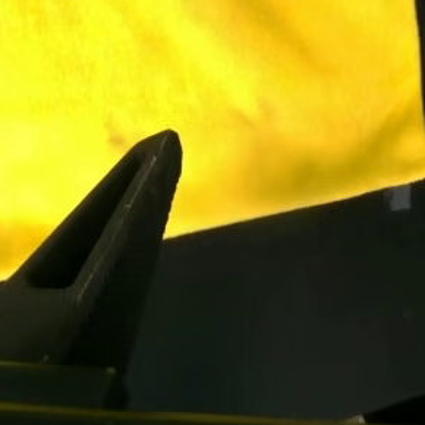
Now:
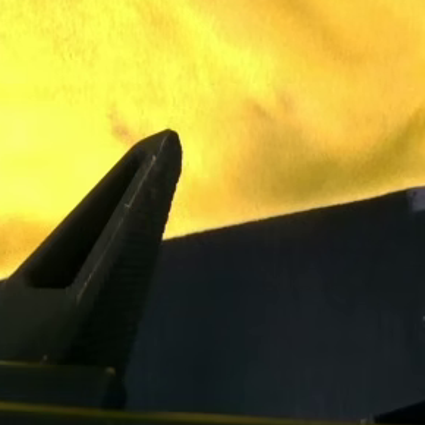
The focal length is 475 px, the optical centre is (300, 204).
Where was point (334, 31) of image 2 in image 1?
[309, 46]
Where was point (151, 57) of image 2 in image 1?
[143, 72]
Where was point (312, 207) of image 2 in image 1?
[295, 208]
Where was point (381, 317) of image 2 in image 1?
[366, 314]
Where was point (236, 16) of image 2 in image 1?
[220, 34]
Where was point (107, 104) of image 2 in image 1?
[104, 116]
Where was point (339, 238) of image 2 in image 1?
[322, 238]
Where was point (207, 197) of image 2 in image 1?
[197, 199]
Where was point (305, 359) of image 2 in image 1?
[294, 356]
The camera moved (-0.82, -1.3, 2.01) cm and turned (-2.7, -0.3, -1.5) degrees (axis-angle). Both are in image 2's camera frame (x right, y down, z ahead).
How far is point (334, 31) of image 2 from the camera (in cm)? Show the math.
Same point in image 1: (309, 46)
Lens distortion: small
Without the rotation = (309, 46) rotated by (2.7, 0.3, 1.5) degrees = (316, 21)
Shift in x = 316 - 334 = -18 px
Pixels from centre = 316 - 300 = 16 px
Depth = (focal length * move right - pixels from centre * move ahead) / shift = (475 * (-0.82) - 16 * 2.01) / (-18) = (-389.5 - 32.16) / (-18) = -421.66 / (-18) = 23.4 cm
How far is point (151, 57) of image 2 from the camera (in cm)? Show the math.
Same point in image 1: (143, 72)
Lens distortion: small
Without the rotation = (143, 72) rotated by (2.7, 0.3, 1.5) degrees = (147, 44)
Shift in y = 44 - 57 = -13 px
Pixels from centre = 44 - 204 = -160 px
Depth = (focal length * move down - pixels from centre * move ahead) / shift = (475 * (-1.3) - (-160) * 2.01) / (-13) = (-617.5 - (-321.6)) / (-13) = -295.9 / (-13) = 22.8 cm
